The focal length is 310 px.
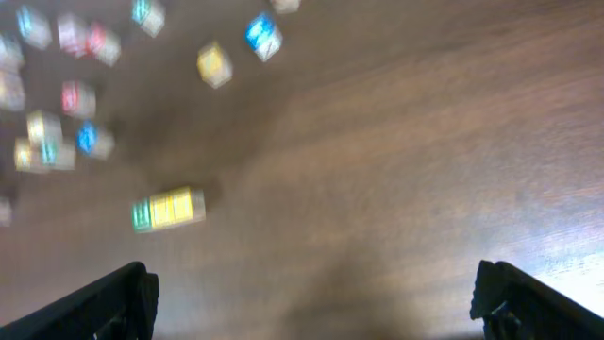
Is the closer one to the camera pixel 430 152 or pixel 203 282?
pixel 430 152

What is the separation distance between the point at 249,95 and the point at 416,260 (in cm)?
29.0

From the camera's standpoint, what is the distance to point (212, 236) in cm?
39.8

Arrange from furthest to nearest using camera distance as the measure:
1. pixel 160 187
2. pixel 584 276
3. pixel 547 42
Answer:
pixel 160 187 → pixel 547 42 → pixel 584 276

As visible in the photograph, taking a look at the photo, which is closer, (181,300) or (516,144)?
(516,144)

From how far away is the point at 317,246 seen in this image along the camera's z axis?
36.0 centimetres

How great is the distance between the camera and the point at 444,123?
34.3 centimetres

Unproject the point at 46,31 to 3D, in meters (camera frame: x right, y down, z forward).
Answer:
(-0.449, -0.244, 0.540)

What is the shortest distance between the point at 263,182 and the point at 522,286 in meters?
0.332

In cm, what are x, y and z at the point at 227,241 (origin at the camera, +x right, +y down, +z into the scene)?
(-9.1, 9.2, 39.1)

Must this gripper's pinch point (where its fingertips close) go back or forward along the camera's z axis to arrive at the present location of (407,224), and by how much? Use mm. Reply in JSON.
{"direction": "forward", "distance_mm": 243}

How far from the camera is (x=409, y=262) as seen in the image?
0.331 metres

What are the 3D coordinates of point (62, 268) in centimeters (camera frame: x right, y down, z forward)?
(-35.5, 15.0, 45.5)

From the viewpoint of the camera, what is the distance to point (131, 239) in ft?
1.413

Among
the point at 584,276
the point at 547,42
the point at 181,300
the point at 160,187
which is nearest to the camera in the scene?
the point at 584,276

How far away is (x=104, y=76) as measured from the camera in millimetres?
492

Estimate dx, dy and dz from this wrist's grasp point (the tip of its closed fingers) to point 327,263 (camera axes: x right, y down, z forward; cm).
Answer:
(3.2, 7.4, 26.0)

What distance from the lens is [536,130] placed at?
1.043 feet

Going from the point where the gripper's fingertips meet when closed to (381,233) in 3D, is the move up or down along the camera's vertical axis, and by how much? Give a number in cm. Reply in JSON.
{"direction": "down", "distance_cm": 3.8}

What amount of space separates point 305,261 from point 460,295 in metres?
0.167

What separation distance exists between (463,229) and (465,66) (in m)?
0.182

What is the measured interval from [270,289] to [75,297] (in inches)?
12.64

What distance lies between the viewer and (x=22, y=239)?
48.5cm

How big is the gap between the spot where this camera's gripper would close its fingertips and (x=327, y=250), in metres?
0.270

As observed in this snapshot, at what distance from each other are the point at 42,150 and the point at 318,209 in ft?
1.413

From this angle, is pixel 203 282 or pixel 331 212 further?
pixel 203 282

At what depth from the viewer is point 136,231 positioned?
0.430m
